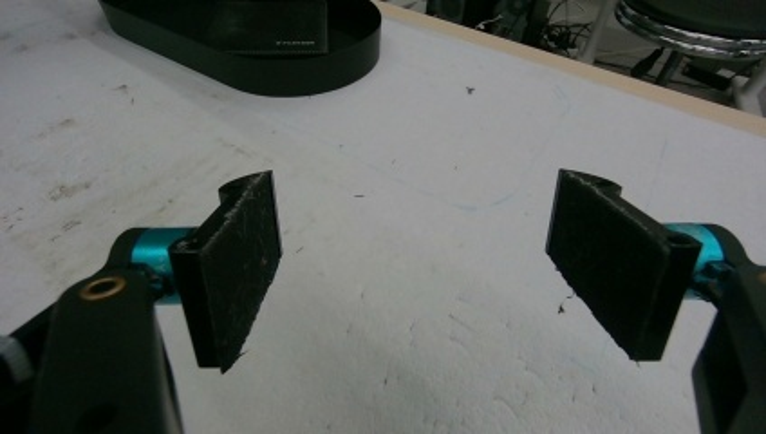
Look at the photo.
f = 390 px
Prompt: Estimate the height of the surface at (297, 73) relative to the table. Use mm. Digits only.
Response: 19

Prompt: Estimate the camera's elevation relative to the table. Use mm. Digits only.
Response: 165

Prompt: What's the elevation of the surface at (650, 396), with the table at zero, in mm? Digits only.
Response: 0

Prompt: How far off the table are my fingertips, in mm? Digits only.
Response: 78

